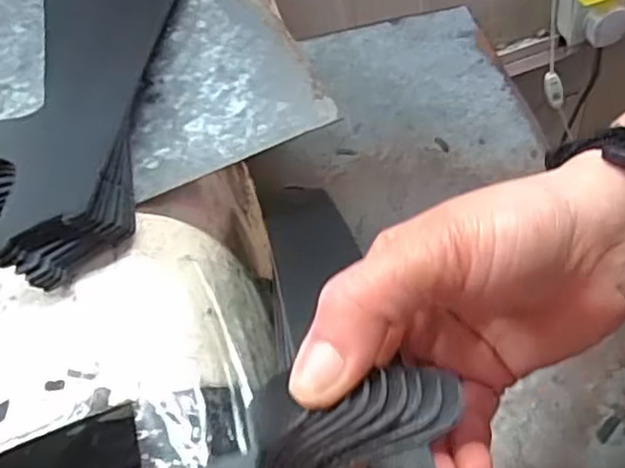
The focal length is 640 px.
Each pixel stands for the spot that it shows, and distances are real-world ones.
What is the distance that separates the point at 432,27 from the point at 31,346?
0.390m

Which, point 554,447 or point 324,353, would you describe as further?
point 554,447

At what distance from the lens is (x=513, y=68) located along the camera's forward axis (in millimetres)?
835

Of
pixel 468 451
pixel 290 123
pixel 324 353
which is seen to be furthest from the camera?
pixel 290 123

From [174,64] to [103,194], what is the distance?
0.319ft

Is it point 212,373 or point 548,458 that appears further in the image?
point 548,458

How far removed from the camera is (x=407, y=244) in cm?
17.6

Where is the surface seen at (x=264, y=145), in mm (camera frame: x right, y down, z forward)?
(-20, -40, 288)

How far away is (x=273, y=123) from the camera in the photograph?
294mm

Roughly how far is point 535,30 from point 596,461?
63.3cm

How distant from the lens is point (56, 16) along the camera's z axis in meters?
0.363

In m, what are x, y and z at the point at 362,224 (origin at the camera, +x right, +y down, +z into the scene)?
(0.035, -0.007, 0.427)

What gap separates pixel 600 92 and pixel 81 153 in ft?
2.680

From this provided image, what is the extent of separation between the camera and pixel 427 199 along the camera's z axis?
1.414ft

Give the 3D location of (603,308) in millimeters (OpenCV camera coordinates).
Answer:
(92, 23, 194)

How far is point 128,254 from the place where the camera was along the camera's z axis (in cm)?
27.1

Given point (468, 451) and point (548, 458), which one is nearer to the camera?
point (468, 451)

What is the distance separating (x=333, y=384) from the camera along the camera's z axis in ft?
0.544

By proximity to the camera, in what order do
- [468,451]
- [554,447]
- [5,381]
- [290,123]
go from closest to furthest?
[468,451] → [5,381] → [290,123] → [554,447]

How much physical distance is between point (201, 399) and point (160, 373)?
0.70 inches

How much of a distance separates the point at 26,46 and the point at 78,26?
0.031 meters

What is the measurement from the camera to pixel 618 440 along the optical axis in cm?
31.8

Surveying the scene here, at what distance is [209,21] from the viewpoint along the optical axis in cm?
34.5
